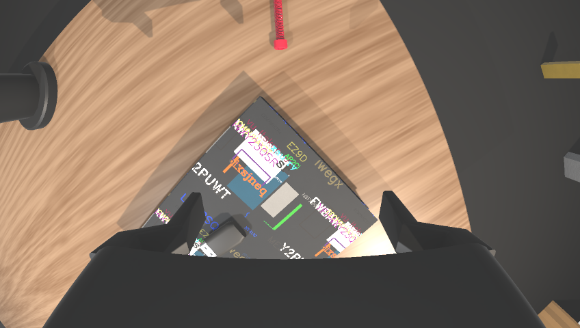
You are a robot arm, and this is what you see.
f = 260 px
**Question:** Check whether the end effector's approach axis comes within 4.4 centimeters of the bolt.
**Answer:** no

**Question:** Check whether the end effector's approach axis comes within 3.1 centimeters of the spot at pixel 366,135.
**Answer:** no

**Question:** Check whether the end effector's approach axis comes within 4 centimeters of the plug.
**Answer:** no

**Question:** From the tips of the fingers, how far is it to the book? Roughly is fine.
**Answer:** 12 centimeters

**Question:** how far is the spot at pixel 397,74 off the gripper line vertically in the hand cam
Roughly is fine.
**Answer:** up 5 centimeters

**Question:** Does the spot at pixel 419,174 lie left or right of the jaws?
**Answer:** right

